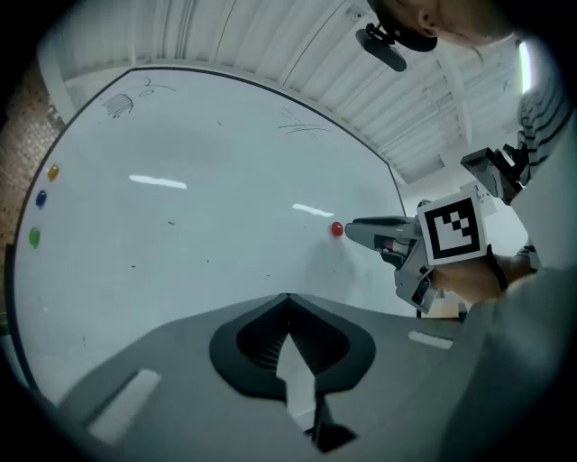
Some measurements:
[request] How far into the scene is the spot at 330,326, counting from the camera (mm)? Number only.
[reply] 64
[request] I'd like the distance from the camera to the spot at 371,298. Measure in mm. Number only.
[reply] 261
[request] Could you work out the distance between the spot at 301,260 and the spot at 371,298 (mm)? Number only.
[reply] 208
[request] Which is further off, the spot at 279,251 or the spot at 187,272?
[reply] spot at 279,251
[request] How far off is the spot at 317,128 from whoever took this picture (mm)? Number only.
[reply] 355
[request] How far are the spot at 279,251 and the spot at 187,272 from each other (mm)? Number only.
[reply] 119
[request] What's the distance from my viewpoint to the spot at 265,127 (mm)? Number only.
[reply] 250
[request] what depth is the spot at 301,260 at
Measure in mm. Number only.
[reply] 203
